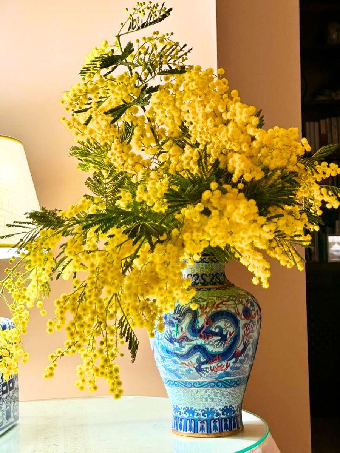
[INFO] estimated width of the blue and white vase at (208, 353): 0.18 metres
[INFO] estimated depth of the blue and white vase at (208, 353): 1.31 metres
[INFO] the gold rim on vase base at (206, 433) to the green foliage at (129, 336) dist: 0.29 metres
[INFO] approx. length of the gold rim on vase base: 0.12 metres
